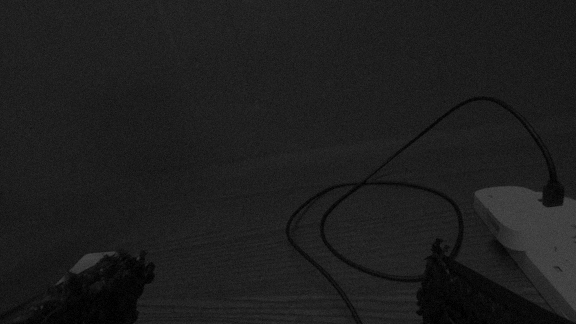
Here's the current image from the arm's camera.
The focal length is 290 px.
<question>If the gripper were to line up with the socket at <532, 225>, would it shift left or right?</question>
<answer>right</answer>
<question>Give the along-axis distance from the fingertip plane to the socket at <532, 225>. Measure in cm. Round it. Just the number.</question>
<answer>14</answer>
